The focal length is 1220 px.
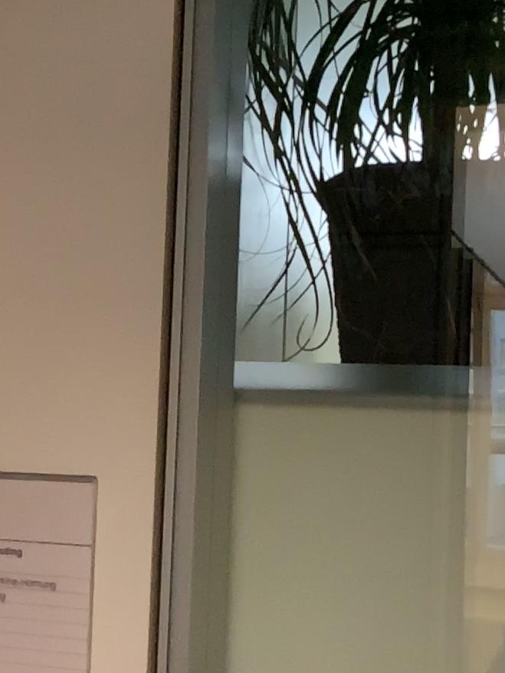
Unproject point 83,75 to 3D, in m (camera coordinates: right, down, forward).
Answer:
(-0.14, -0.21, 1.01)

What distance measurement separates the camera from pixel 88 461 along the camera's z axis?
38.6 inches

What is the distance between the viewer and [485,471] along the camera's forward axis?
99 centimetres

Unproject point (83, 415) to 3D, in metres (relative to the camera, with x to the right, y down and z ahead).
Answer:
(-0.14, 0.06, 0.99)

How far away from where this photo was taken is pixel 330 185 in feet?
4.11

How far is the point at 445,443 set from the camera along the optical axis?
1.00 meters

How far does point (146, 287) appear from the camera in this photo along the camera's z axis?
0.98 meters

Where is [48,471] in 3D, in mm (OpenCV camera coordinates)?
(-166, 111, 989)

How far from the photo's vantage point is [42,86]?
3.35ft

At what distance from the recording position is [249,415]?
106 cm

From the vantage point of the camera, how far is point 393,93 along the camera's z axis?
120cm

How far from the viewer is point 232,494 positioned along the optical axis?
1.06 meters
